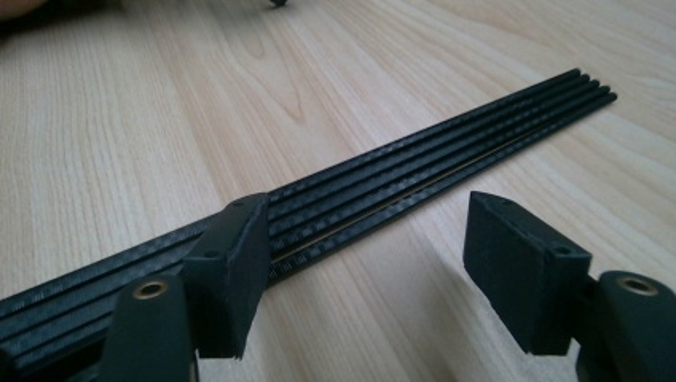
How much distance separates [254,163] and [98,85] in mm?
91

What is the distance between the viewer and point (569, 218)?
4.74 inches

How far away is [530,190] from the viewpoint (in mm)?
127

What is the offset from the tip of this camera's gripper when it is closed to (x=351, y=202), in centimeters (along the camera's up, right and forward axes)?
(0.2, -0.4, 0.8)

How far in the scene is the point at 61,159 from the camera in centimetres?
13.4

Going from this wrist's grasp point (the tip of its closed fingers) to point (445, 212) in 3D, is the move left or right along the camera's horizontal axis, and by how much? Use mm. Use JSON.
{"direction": "right", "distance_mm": 29}

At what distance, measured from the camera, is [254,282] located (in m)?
0.08

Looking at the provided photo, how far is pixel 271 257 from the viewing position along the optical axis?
0.361 feet

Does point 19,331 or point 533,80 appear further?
point 533,80

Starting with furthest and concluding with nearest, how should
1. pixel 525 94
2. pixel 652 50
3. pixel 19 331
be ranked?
1. pixel 652 50
2. pixel 525 94
3. pixel 19 331

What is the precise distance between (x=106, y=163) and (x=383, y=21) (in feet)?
0.50

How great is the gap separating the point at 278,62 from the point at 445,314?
133 millimetres

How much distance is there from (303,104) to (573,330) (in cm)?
12.3

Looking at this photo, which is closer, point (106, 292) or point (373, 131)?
point (106, 292)

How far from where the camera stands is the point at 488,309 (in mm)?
103

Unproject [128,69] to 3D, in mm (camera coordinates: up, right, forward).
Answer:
(58, -100, 165)

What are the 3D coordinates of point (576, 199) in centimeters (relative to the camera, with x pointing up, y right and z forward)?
(-0.3, 8.7, 12.5)

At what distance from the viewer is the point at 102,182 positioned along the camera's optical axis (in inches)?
5.06

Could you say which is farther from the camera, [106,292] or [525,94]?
[525,94]

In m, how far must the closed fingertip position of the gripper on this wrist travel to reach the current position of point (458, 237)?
0.03

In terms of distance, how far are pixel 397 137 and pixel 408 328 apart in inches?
2.91

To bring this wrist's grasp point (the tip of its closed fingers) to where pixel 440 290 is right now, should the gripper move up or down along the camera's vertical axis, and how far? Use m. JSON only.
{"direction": "down", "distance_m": 0.024}

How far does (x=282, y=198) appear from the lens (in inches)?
4.70

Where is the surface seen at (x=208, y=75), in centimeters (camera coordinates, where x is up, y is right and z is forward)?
(5.4, -6.1, 16.2)

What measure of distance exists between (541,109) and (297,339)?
13.3cm

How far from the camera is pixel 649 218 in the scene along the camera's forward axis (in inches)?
4.74

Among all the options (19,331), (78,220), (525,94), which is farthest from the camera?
(525,94)
